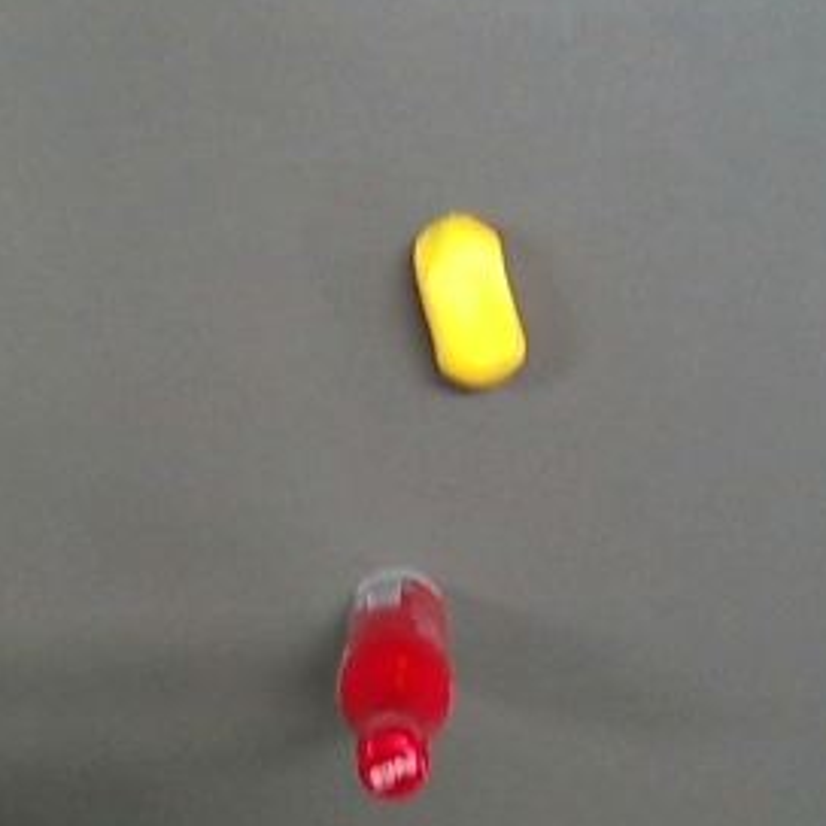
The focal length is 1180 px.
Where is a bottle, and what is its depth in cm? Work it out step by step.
Position in the image: (399, 687)
Edges: (338, 683), (450, 683)
Size in pixels = 450 - 338 = 112 px
Physical size: about 5.0 cm
Depth = focal length * physical size / size in pixels = 1180 * 5.0 / 112 = 52.7 cm
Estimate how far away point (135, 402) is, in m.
0.614
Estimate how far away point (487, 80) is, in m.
0.574
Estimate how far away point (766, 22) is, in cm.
56.4
